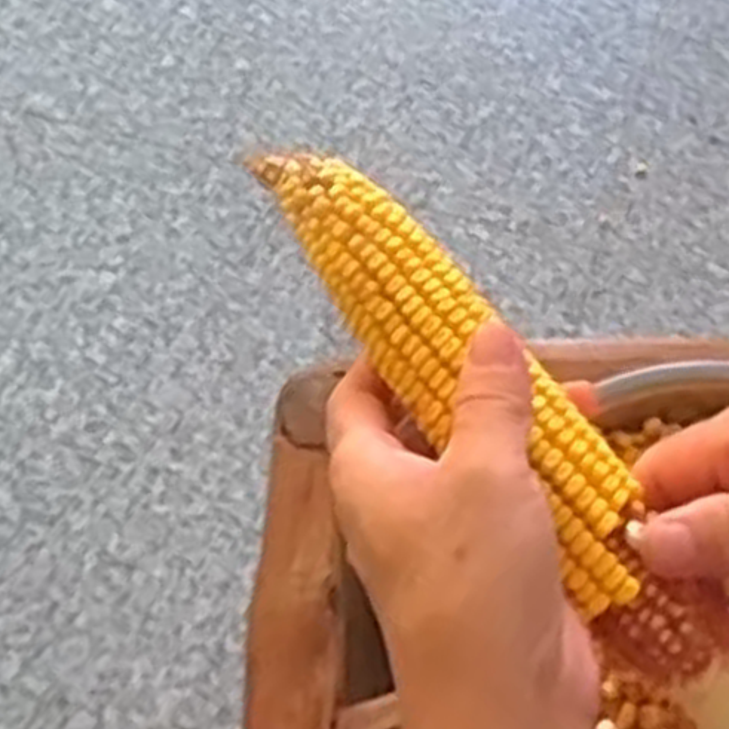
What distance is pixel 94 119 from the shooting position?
1051mm

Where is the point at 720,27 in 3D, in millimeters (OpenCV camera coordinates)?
(335, -317, 1045)

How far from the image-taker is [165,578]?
34.54 inches

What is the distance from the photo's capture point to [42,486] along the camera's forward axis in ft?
2.987

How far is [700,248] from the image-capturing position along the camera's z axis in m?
0.954

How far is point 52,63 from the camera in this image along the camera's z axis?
107.6 centimetres

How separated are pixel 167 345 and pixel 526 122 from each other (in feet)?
1.197

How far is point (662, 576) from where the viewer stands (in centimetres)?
36.6

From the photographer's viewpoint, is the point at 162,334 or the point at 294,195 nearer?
the point at 294,195

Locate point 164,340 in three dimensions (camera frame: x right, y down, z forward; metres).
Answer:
(-0.157, -0.021, 0.956)

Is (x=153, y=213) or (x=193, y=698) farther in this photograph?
(x=153, y=213)

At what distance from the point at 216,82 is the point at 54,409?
0.327 meters

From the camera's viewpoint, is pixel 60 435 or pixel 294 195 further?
pixel 60 435

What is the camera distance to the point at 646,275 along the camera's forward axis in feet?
3.110

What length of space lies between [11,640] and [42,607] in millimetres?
28

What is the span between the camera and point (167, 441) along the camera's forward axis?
0.921 metres

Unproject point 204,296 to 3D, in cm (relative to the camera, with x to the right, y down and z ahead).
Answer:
(-12.8, -5.7, 96.7)

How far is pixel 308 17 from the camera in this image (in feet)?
3.563

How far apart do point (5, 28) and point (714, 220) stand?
2.190ft

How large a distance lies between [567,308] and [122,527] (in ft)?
1.242

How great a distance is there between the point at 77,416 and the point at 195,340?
103 millimetres

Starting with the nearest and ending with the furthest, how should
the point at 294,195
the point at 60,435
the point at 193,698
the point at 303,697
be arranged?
the point at 294,195 < the point at 303,697 < the point at 193,698 < the point at 60,435

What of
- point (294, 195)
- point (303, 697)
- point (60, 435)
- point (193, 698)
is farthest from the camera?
point (60, 435)
